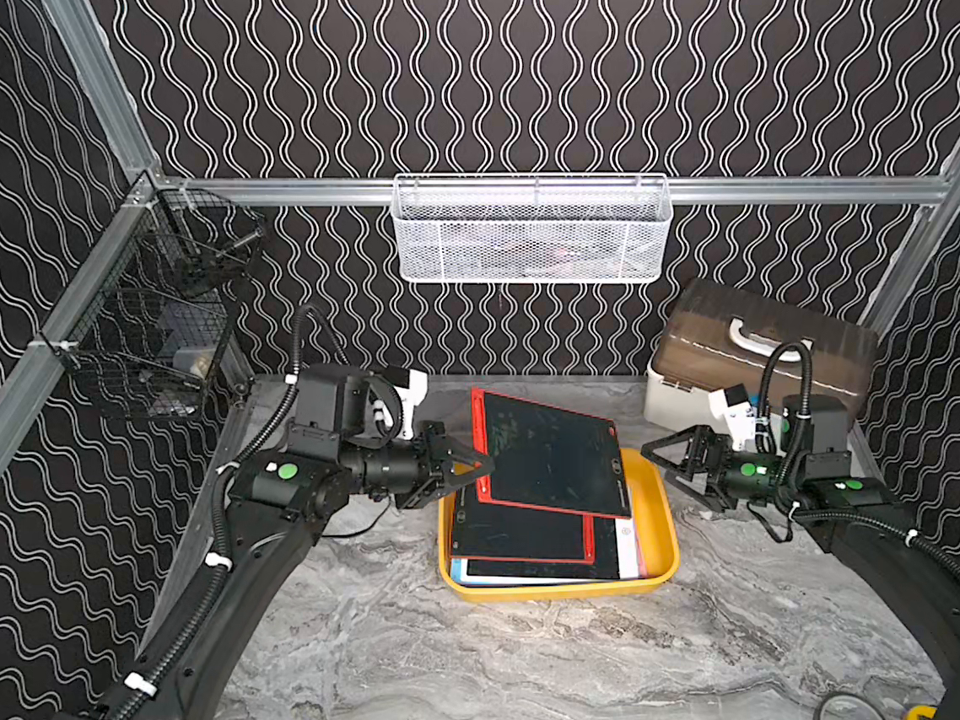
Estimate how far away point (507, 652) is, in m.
0.893
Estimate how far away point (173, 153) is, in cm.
92.3
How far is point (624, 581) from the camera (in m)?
0.927
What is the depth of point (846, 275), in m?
1.089
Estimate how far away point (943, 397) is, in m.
0.971
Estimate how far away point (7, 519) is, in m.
0.685
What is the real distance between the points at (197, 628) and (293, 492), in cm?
12.3
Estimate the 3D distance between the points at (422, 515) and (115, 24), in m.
0.775
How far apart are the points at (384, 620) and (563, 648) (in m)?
0.264
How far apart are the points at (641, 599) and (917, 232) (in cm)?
72.6
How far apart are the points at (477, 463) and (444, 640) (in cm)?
33.3
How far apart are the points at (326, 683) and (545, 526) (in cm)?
38.5
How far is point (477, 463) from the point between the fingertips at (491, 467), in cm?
1.6
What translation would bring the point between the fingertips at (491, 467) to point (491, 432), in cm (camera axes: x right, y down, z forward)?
-0.1, -4.0, 2.7
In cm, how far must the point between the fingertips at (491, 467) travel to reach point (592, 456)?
16.3
